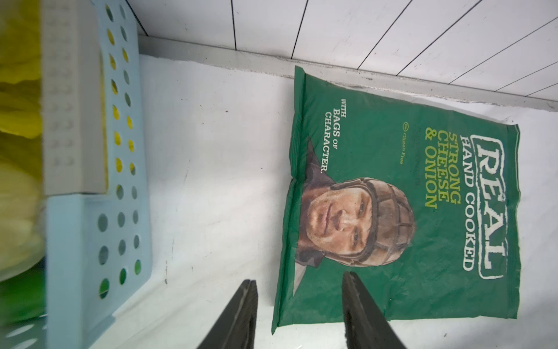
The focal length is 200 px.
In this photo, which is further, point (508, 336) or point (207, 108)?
point (508, 336)

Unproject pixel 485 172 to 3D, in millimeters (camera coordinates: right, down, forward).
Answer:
(207, -2, 202)

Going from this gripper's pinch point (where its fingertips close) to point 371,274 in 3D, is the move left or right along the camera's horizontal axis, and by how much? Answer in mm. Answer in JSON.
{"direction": "right", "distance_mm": 74}

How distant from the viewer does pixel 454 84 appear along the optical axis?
22.7 cm

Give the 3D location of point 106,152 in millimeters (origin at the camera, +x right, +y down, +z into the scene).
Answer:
(-97, -11, 105)

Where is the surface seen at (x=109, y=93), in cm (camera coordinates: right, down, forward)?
(-10.1, -4.4, 11.2)

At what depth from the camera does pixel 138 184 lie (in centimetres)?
13.6

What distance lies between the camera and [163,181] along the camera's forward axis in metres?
0.15

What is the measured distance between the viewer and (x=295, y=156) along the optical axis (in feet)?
0.55

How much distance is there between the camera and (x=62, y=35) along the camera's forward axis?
0.09 m

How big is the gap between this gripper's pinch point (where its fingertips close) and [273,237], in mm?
70

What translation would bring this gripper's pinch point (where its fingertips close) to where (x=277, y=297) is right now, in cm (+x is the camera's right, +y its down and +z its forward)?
(-0.6, 4.0, 5.9)

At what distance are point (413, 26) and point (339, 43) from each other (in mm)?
60

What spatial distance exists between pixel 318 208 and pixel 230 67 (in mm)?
140

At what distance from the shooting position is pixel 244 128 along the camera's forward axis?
170mm

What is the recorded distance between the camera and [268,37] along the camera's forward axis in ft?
0.56

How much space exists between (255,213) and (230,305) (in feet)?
0.30

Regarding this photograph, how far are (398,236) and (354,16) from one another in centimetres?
17.6

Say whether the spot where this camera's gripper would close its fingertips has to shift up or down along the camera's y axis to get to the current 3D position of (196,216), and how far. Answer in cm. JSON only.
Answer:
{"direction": "up", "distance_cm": 1.9}

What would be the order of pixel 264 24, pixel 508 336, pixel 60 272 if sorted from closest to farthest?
1. pixel 60 272
2. pixel 264 24
3. pixel 508 336

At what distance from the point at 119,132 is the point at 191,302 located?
0.12 metres

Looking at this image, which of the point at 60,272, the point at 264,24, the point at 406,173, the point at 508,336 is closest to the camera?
the point at 60,272

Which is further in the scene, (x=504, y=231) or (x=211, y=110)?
(x=504, y=231)

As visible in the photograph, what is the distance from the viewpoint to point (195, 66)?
16.6 cm

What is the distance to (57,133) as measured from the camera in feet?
0.28

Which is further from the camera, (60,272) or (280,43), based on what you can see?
(280,43)

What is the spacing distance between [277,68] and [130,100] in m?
0.12
